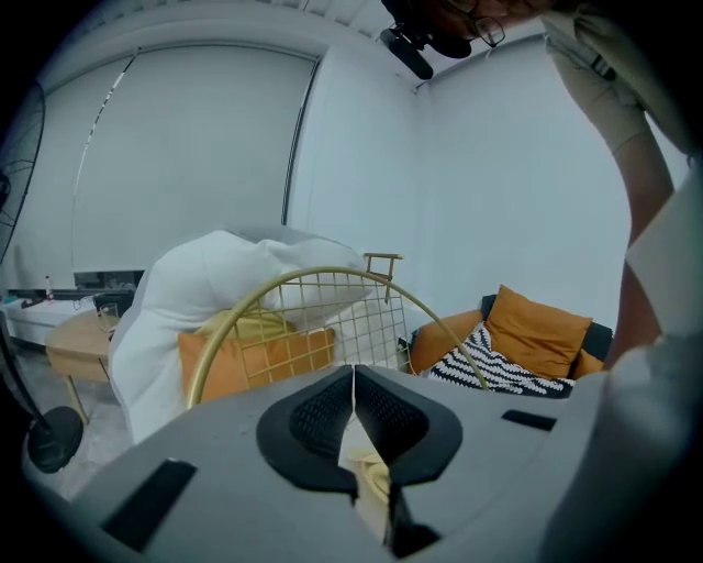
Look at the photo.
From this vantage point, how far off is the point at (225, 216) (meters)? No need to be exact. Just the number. 0.80
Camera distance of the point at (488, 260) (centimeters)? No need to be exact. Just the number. 88
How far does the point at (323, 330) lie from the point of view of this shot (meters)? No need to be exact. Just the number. 0.48
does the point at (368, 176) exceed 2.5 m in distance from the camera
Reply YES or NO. NO.
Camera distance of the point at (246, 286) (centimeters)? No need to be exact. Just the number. 32
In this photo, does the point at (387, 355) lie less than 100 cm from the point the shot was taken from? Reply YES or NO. YES.
